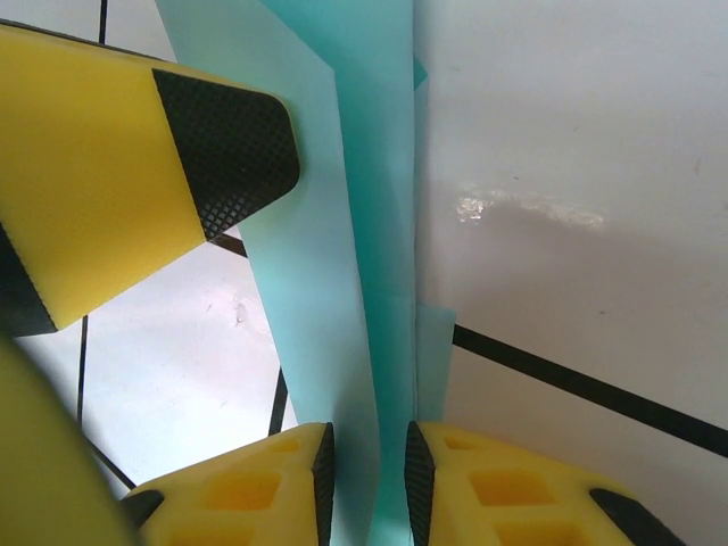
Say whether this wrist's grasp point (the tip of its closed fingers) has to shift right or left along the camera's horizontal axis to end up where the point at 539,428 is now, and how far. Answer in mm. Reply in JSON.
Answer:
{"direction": "right", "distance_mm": 29}

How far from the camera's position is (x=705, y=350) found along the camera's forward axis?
0.065 metres

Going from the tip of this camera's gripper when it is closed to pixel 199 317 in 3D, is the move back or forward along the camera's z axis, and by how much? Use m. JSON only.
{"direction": "forward", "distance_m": 0.037}

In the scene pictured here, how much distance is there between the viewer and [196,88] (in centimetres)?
6.9

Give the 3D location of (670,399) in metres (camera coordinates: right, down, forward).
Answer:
(0.047, 0.019, 0.068)

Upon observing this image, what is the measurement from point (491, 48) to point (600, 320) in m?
0.050

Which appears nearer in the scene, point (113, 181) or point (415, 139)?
point (113, 181)

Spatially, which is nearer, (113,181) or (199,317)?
(113,181)

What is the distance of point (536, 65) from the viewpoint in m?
0.074

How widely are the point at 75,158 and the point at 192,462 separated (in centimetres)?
10.7

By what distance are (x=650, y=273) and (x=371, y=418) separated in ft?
0.185

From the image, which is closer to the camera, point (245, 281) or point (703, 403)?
point (703, 403)

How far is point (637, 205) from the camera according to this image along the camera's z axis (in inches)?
2.68

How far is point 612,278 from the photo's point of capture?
0.071 metres

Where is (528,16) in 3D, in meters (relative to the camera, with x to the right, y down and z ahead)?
(0.027, -0.043, 0.074)

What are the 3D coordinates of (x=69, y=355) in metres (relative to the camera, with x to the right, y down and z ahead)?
(-0.117, 0.031, 0.178)

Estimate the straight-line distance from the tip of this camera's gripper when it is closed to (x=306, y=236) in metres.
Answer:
0.045

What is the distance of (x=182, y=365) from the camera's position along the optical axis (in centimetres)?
13.6

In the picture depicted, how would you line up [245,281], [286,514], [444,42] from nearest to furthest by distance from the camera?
[286,514] → [444,42] → [245,281]

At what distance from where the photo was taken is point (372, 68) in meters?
0.087

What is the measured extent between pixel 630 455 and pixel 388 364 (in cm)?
4.4

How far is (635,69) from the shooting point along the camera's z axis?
0.066 meters

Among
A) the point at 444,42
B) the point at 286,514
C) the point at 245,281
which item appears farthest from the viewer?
the point at 245,281

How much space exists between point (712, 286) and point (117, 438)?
0.595 feet

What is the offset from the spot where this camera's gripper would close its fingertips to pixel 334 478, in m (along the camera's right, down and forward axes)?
(-0.009, 0.011, 0.008)

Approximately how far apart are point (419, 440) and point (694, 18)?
7.8cm

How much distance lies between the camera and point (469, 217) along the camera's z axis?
0.083 meters
